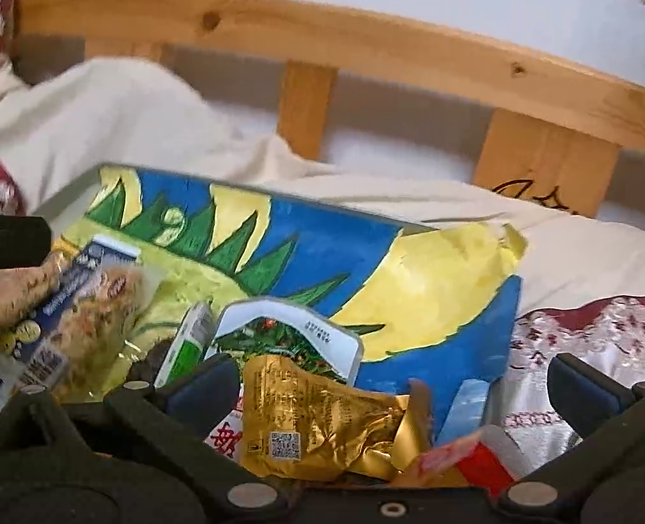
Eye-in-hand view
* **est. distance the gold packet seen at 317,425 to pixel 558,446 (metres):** 0.13
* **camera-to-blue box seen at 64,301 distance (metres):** 0.28
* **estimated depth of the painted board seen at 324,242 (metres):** 0.34
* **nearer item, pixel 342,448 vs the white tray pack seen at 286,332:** pixel 342,448
